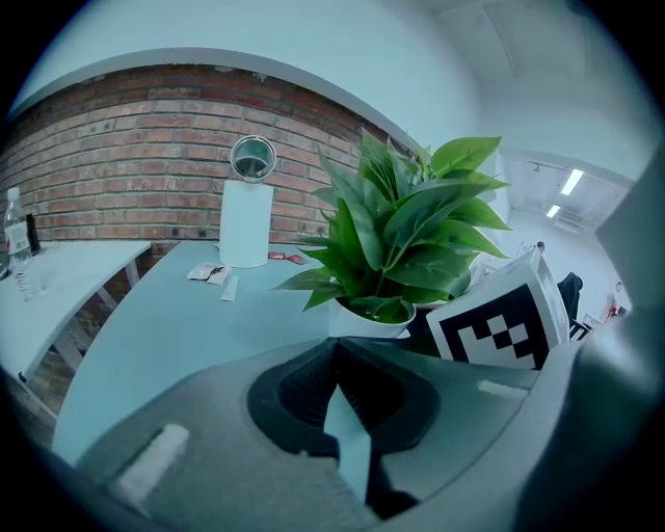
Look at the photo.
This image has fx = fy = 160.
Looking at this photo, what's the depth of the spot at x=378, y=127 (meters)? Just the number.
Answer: 0.631
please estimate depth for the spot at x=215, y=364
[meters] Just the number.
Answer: 0.137
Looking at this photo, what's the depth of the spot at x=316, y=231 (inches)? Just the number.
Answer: 28.1
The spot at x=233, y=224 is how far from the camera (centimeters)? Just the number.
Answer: 33.4
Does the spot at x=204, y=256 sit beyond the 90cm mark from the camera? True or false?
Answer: False
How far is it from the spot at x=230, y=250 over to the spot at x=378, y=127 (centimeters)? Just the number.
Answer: 86.8
